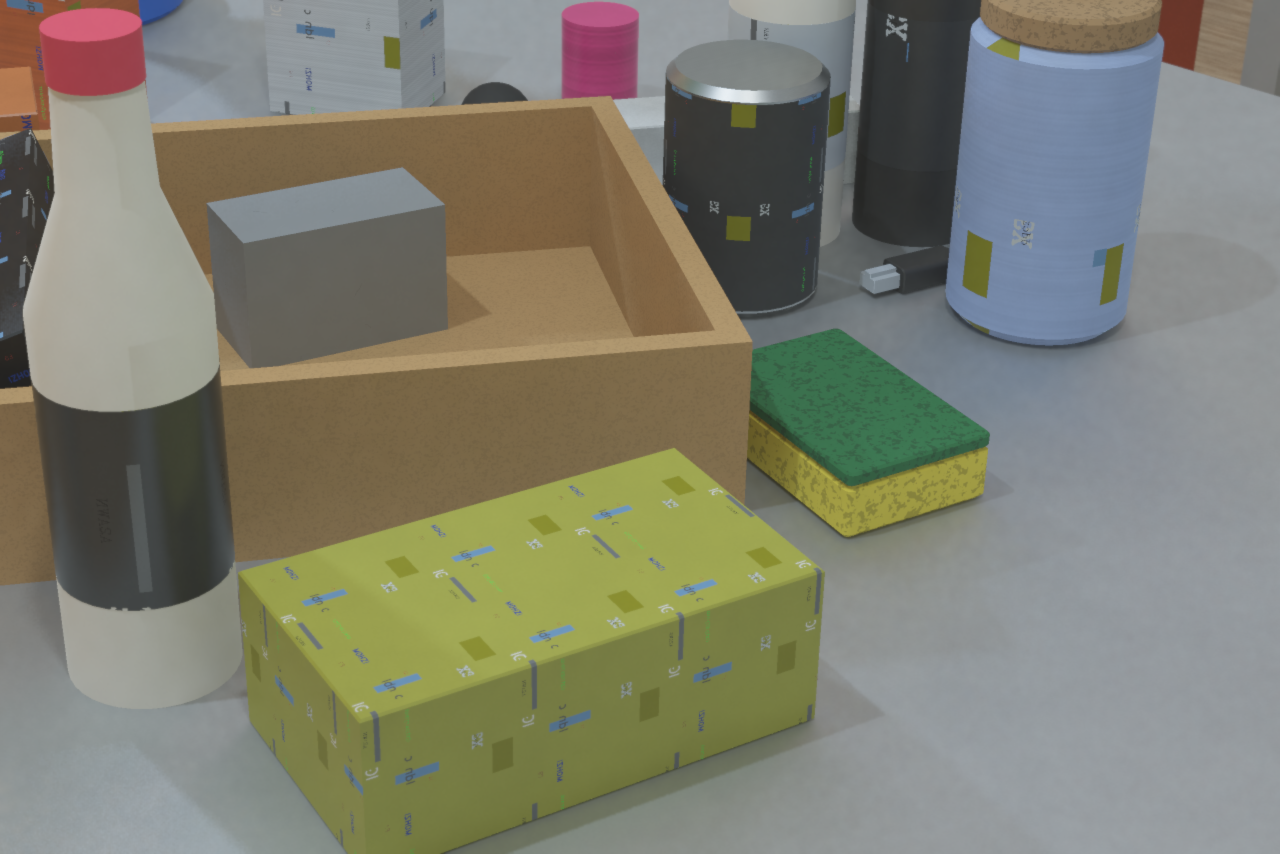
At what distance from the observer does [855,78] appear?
4.280 feet

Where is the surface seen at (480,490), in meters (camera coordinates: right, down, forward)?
(-0.060, 0.024, 0.848)

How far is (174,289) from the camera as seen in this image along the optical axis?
2.294ft

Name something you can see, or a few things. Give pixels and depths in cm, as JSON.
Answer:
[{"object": "plug", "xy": [908, 271], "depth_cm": 104.7}, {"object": "cylinder", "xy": [599, 51], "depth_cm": 120.5}]

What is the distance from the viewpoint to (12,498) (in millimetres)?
806

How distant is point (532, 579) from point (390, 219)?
11.37 inches

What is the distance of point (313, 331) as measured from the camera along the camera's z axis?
97.2 centimetres

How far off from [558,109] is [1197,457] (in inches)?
13.24

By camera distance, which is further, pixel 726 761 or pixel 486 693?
pixel 726 761

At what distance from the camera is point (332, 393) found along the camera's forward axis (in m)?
0.814

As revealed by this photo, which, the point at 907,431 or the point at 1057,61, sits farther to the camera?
the point at 1057,61

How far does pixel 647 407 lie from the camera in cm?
84.6

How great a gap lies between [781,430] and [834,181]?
24.0 cm

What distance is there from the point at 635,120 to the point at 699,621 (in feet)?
1.546

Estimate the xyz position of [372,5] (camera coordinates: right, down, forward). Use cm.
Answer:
(-14.2, -22.3, 118.8)

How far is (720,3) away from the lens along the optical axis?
1.418 m

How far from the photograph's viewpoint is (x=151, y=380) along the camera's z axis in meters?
0.701

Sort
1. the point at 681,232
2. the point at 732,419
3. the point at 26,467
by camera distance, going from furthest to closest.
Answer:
the point at 681,232
the point at 732,419
the point at 26,467
